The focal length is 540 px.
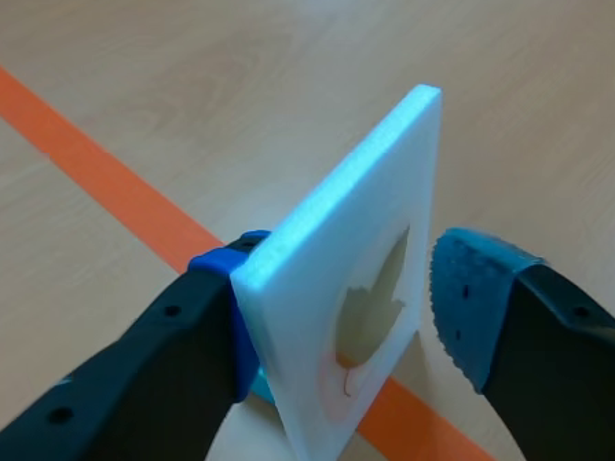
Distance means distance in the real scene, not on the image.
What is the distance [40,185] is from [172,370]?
17.2 cm

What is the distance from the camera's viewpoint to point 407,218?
13.8cm

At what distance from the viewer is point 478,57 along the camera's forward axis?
0.277 meters

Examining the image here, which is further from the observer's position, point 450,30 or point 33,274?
point 450,30

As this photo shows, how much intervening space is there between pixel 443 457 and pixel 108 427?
0.107 metres

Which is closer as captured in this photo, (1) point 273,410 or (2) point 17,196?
(1) point 273,410

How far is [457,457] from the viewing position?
15.1cm

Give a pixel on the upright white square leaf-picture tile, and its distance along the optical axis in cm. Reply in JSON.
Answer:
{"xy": [348, 185], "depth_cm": 10.6}

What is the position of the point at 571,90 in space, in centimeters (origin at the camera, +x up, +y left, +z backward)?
(6.7, -12.6, -25.5)

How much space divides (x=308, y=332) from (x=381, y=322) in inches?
1.31

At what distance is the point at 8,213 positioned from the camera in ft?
0.733

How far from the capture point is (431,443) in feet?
0.505

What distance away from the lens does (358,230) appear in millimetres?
115

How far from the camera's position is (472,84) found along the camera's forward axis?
0.858 ft

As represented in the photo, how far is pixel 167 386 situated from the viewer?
93 mm

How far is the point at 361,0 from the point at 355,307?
0.830ft

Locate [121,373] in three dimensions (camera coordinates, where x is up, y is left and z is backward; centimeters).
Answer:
(-2.2, 2.9, -8.4)

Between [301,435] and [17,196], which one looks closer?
[301,435]
